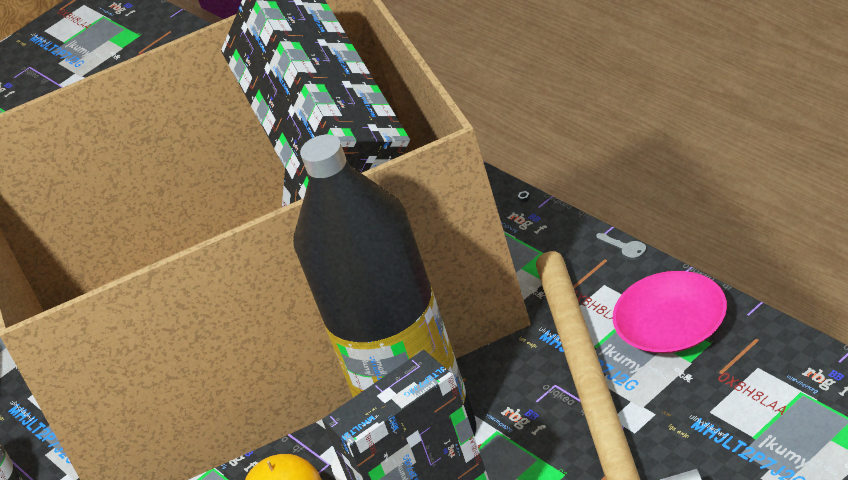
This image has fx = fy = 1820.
**Question:** Depth to the box at (309,84), please. Use metres. Round it.
**Answer:** 1.5 metres

**Question:** What's the distance from my viewpoint to the bottle at (366,272) in metres? Round it.
**Answer:** 1.3 metres

**Question:** Which sits in front relative to the camera, the key at (627,249) or the surface at (451,423)?
**Answer:** The surface at (451,423)

**Question:** Which of these two is further from the camera: the bowl at (669,311), the surface at (454,402)?
**Answer:** The bowl at (669,311)

**Question:** Farther one, the surface at (549,296) or the surface at (682,165)?
**Answer:** The surface at (682,165)

**Question:** distance from camera to the surface at (482,406) in metres? Round it.
**Answer:** 1.5 metres

**Question:** What's the depth to the surface at (585,53) in metres? Round it.
**Answer:** 3.2 metres

